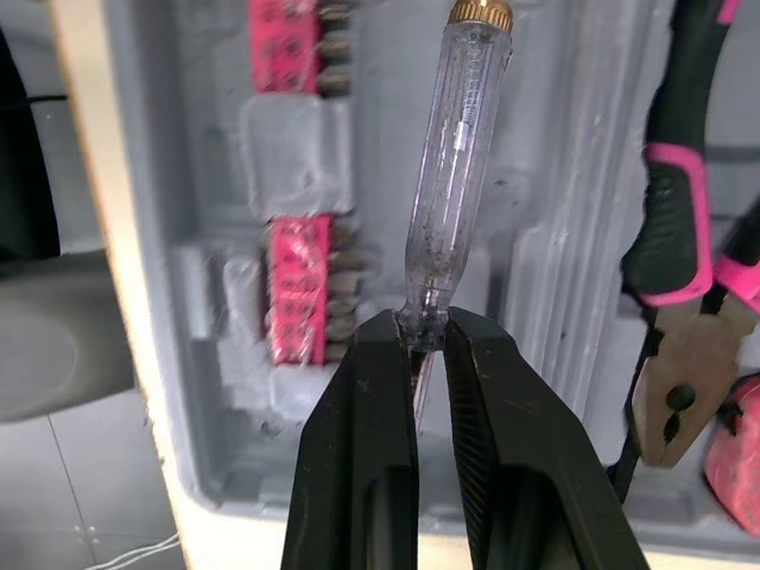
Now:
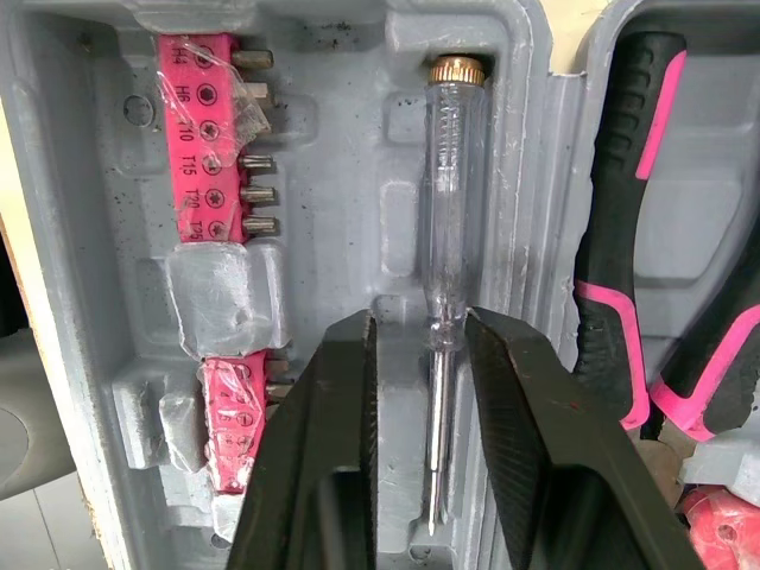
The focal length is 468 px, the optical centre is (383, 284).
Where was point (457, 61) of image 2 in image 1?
out of view
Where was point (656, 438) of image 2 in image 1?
[716, 313]
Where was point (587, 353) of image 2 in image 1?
[654, 216]
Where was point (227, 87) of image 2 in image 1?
out of view
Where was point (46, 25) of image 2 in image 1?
out of view
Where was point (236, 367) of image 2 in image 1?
[302, 229]
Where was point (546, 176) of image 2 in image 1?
[625, 21]
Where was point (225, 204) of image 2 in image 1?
[301, 54]
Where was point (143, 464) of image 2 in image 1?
[204, 334]
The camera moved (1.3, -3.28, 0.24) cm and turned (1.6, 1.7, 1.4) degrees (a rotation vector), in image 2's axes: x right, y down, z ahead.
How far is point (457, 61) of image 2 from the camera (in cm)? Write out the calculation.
Same point in image 1: out of view, so can't triangulate
Estimated depth ~ 9.7 cm
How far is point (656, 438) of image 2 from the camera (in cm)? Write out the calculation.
Same point in image 1: (716, 313)
Lens distortion: small
Corrected for the turn = (716, 313) rotated by (-1.6, -1.7, -1.4) degrees = (697, 318)
Parallax in y = 318 - 438 = -120 px
Pixels from centre = 318 - 284 = 34 px
Depth = (focal length * move down - pixels from centre * move ahead) / parallax = (468 * (-3.28) - 34 * 0.24) / (-120) = (-1535.04 - 8.16) / (-120) = -1543.2 / (-120) = 12.9 cm
